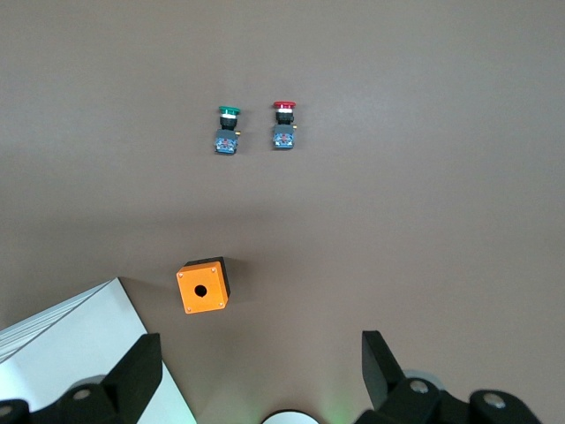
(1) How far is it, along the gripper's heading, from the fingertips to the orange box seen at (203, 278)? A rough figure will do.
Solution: 42 cm.
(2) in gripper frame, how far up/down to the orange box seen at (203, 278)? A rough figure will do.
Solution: Down 10 cm.
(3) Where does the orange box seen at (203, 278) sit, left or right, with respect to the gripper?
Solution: Left.
